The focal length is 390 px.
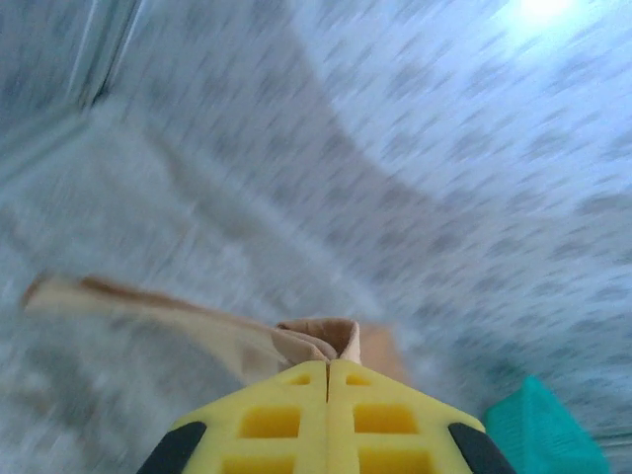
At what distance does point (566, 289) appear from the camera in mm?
611

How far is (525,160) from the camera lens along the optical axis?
1.596 ft

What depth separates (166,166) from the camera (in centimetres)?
54.1

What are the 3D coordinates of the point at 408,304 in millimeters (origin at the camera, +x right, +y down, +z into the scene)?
(164, 125, 725)

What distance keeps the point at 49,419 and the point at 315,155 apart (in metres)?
0.42

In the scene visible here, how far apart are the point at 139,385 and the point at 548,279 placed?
591mm

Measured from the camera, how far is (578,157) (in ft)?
1.54

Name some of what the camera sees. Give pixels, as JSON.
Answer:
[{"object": "shirt", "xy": [321, 341]}]

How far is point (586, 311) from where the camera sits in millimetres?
632

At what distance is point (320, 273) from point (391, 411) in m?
0.57

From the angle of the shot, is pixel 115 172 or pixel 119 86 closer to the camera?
pixel 115 172

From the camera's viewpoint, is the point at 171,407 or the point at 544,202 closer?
the point at 171,407

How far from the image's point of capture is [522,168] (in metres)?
0.49

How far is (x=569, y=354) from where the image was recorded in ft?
2.34

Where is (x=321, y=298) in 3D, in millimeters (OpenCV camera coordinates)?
(1, 97, 614)

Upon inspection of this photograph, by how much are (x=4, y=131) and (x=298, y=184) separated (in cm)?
36.9

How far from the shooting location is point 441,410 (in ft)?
0.22

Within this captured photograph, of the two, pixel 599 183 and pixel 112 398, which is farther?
pixel 599 183
